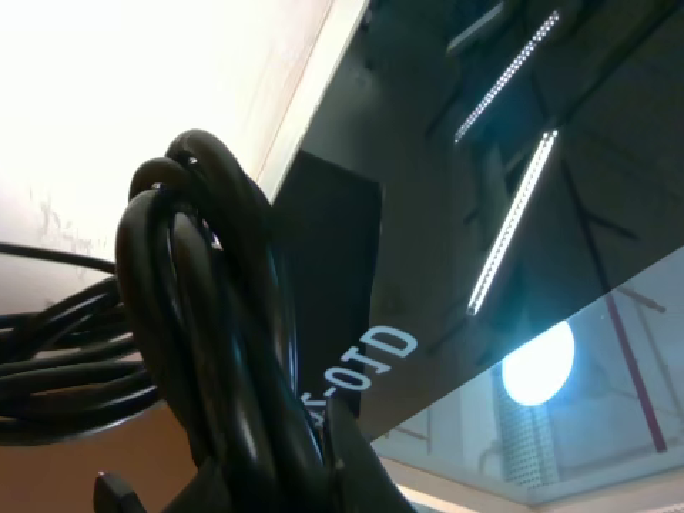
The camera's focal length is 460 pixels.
[request] Does the camera see the surface at (x=184, y=36) at a greater distance than the surface at (x=237, y=270)?
[reply] Yes
[request] please estimate depth for the surface at (x=91, y=30)
No need to be exact.
[reply] Approx. 15 in
[request] Estimate depth: the surface at (x=616, y=195). No need to be exact.
[reply] Approx. 20 in
